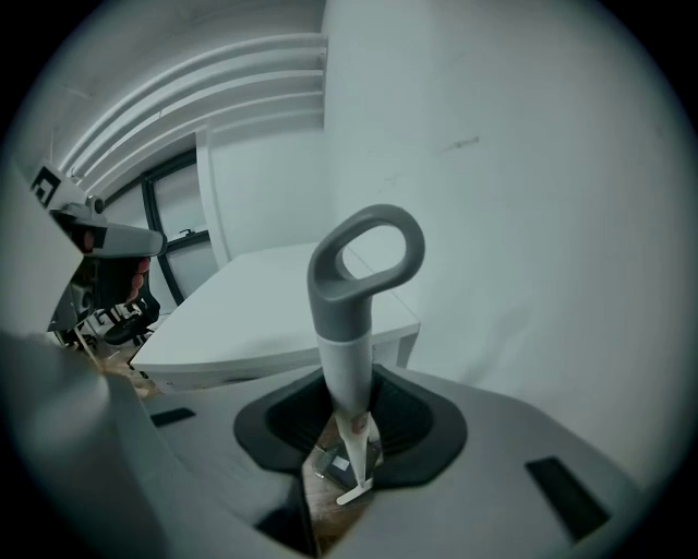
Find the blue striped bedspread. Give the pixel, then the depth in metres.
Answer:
Not in the image.
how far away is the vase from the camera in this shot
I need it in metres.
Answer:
No vase in view.
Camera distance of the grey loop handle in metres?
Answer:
Roughly 0.540 m.
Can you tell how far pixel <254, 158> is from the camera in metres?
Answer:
Roughly 1.006 m.
